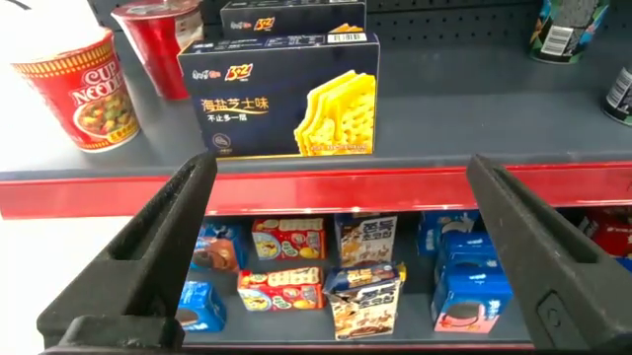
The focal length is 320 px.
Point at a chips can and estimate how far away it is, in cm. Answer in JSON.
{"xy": [75, 77], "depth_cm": 28.2}
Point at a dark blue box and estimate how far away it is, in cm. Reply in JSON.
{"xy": [255, 19], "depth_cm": 28.9}
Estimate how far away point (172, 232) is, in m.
0.090
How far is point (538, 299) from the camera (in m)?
0.084
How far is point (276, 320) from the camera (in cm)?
58.0
